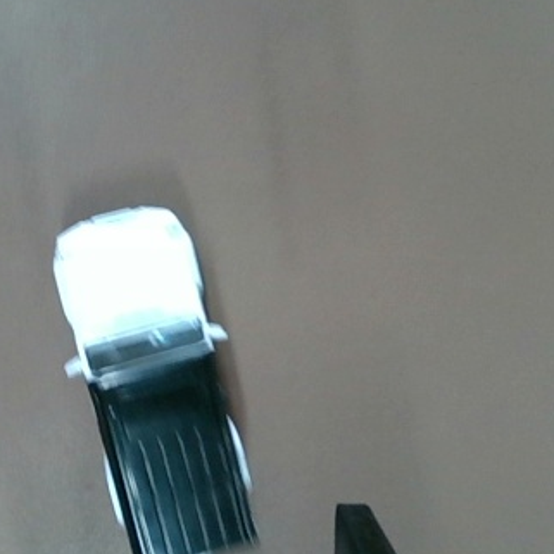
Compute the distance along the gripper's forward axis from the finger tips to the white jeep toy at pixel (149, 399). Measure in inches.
2.8 inches.
